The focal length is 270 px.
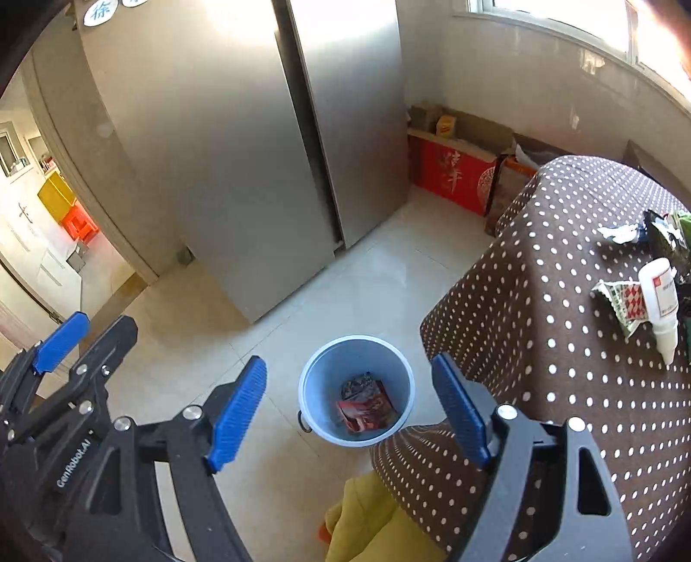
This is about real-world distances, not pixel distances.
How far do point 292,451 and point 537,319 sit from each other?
2.584 feet

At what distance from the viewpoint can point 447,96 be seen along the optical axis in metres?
0.970

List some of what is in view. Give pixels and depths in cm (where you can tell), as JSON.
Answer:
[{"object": "checked wrapper", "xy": [622, 303]}, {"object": "light blue bin", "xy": [337, 368], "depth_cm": 66.5}, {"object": "red-and-brown packet", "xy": [367, 409], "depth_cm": 65.8}, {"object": "white bottle", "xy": [659, 298]}, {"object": "brown polka-dot cloth", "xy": [540, 303], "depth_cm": 10.1}]

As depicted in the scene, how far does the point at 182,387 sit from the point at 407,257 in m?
1.027

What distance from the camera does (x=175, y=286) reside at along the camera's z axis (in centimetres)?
114.3

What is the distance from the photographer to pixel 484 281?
0.173m

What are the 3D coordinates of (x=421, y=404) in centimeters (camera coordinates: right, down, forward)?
(22.2, 34.1, 72.2)

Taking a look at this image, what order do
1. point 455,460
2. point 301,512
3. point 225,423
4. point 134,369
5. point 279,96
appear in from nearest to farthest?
point 225,423 → point 455,460 → point 279,96 → point 301,512 → point 134,369

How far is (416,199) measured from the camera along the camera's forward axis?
4.040ft

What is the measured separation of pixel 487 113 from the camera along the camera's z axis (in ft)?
2.939

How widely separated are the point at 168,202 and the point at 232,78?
31.4 cm

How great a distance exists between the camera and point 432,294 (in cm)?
93.6

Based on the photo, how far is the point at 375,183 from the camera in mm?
968

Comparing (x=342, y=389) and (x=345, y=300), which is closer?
(x=342, y=389)

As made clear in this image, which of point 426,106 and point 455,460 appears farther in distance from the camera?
point 426,106

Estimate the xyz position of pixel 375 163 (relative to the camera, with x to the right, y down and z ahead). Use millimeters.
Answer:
(108, -469, 903)

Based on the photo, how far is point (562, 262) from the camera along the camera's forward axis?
111 millimetres
